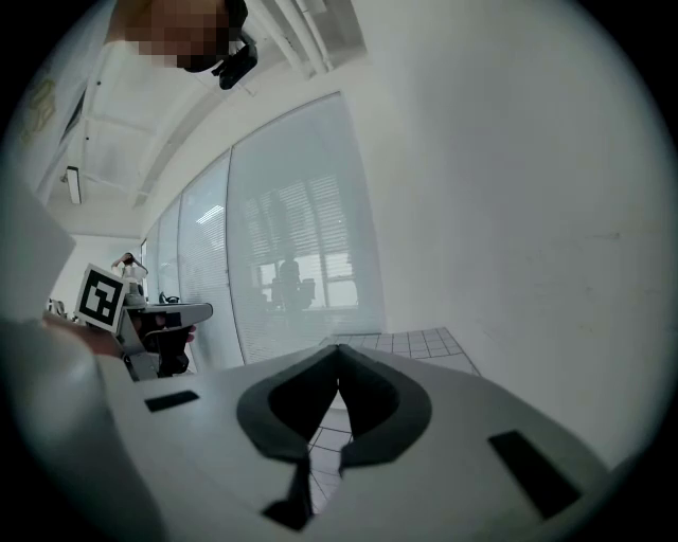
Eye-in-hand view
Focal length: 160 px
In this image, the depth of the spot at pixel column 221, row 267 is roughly 108.9 centimeters.
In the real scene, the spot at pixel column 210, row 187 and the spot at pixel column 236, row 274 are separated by 95.0 centimeters, point to point.
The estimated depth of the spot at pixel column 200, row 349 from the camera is 128.1 centimeters.
